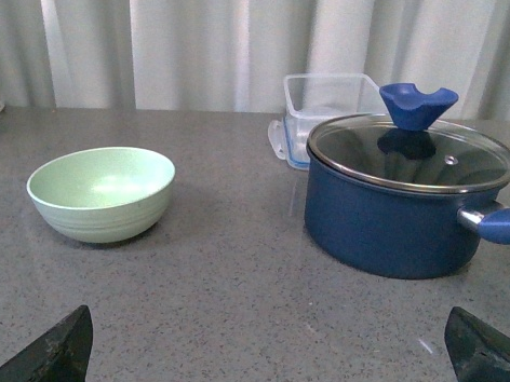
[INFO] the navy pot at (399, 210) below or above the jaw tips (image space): above
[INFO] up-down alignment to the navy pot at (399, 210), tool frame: down: 3.4 inches
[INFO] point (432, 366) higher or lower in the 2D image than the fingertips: lower
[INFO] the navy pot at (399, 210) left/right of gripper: right
